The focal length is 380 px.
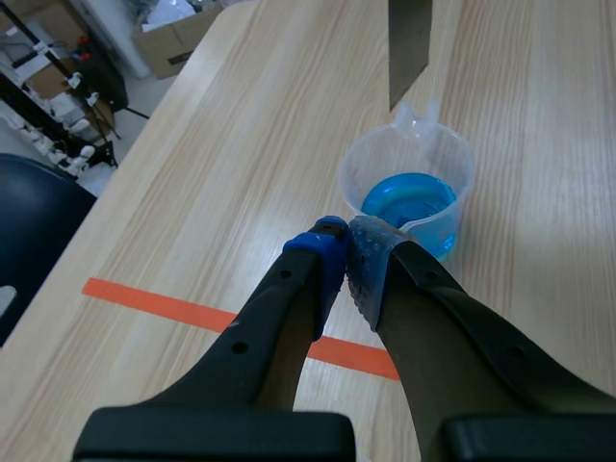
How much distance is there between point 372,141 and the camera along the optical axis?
28.8cm

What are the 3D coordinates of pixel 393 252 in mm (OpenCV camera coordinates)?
(20, 4, 93)

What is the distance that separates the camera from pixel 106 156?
1.767 m

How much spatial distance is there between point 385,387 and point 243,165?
0.938ft

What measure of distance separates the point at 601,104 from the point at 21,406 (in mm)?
611

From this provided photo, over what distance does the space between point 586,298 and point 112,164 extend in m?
1.898

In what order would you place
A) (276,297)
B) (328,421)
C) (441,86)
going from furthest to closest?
(441,86) > (276,297) > (328,421)

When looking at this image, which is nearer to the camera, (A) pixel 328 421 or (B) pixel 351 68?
(A) pixel 328 421

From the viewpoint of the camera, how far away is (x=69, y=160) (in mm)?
1712

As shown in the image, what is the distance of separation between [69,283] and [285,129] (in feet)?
0.986

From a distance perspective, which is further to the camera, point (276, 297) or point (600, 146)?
point (600, 146)

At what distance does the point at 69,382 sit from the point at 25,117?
1.680 metres

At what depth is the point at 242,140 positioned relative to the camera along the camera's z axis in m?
0.462

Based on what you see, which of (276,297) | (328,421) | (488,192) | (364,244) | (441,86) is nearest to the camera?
(328,421)

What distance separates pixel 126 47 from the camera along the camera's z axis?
203.1cm

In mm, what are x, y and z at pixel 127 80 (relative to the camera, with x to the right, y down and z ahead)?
(-1070, -918, 2185)

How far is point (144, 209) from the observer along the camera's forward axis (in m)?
0.446

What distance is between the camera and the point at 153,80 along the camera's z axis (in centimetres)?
211.0

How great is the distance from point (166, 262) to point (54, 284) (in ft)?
0.479

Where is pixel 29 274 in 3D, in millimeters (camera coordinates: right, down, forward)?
(-417, 55, 554)

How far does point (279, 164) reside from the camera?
0.423 meters

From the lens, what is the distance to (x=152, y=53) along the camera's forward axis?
6.616 feet
